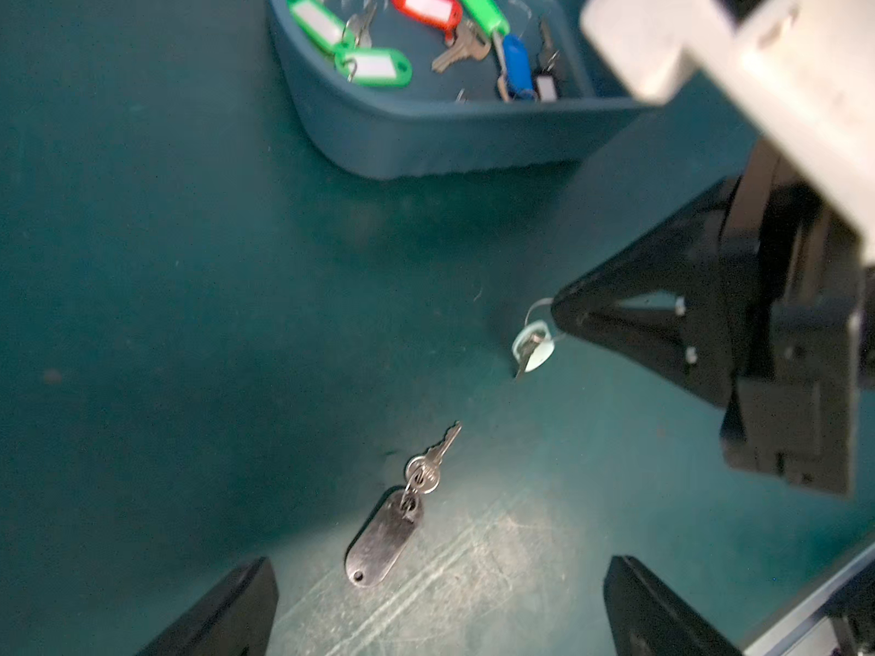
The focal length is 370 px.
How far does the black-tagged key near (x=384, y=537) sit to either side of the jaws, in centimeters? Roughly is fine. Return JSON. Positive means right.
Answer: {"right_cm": -3}
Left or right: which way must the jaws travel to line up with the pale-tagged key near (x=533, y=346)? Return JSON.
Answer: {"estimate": "right"}
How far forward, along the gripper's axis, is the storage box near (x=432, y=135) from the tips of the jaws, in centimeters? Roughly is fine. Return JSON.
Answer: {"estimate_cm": 13}
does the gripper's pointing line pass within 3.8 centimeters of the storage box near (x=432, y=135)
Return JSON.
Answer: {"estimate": false}
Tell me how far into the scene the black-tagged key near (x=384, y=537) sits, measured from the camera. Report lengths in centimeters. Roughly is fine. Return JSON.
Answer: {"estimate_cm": 18}
